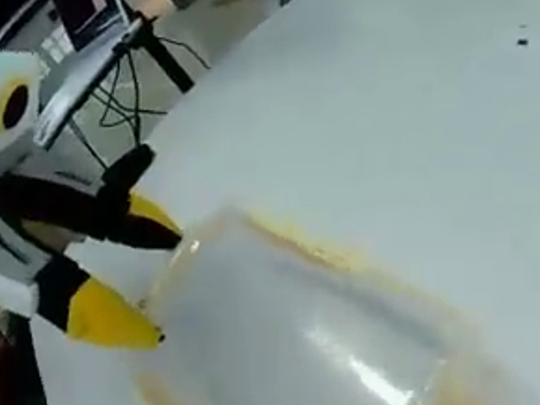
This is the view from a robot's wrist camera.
Euclidean distance the point at (514, 13) to the stand at (165, 58) = 28.3 in.
viewer distance to the container at (311, 363) = 8.8 in.
less depth (the stand at (165, 58) vs the point at (527, 336)) = The point at (527, 336).
the point at (255, 178) distance from viewpoint = 14.7 in.
measured depth of the point at (514, 13) = 12.8 in.
